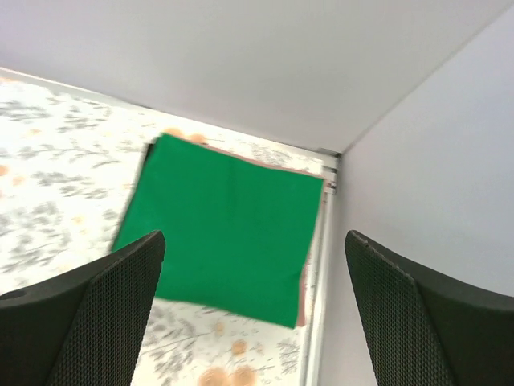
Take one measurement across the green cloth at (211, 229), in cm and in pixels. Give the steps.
Real span ≈ 23.5 cm
Edge pixels: (128, 206), (306, 256)
Span in pixels = sqrt((306 - 128)^2 + (256 - 206)^2) = 185 px
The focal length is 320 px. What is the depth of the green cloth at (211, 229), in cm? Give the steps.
Distance = focal length * real span / span in pixels = 320 * 23.5 / 185 = 40.6 cm
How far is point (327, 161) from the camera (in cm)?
55.6
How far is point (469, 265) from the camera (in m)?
0.259
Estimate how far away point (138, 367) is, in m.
0.398
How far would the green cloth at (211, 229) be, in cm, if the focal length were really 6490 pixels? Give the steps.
Distance = focal length * real span / span in pixels = 6490 * 23.5 / 185 = 824.4 cm
